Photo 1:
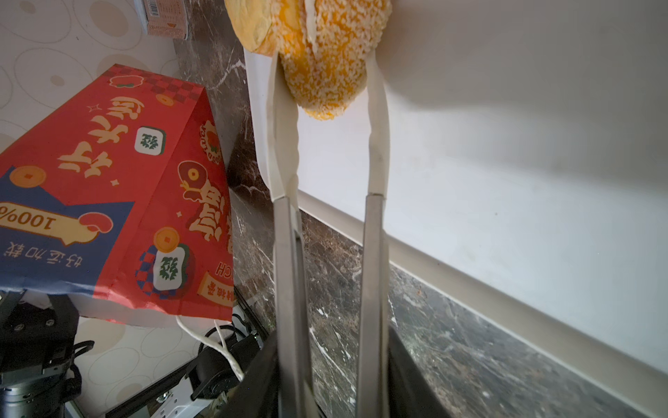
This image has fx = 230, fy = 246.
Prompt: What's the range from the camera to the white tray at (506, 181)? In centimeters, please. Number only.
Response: 11.4

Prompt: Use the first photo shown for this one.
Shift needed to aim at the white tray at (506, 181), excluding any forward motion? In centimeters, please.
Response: 8.6 to the right and 4.7 up

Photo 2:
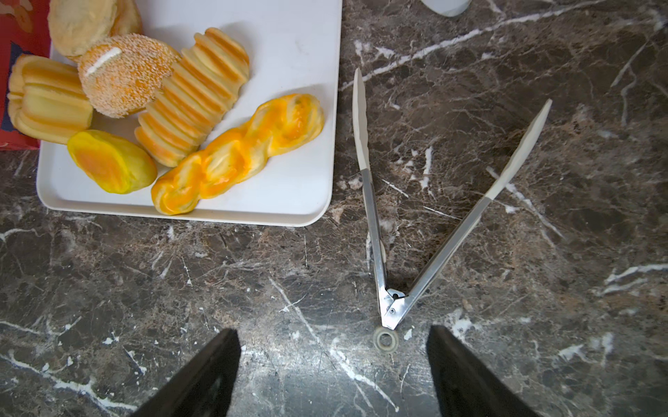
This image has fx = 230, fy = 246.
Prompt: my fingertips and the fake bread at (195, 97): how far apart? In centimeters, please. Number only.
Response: 25.3

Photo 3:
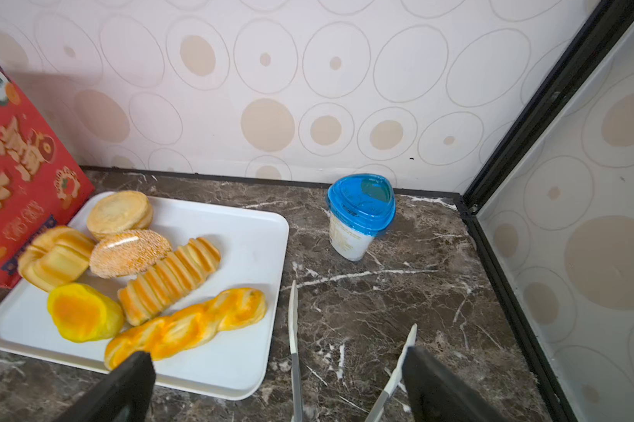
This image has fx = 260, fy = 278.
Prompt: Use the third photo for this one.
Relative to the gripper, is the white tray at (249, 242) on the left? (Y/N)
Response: Y.

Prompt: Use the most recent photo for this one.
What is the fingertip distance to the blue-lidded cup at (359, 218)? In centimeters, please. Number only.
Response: 27.6

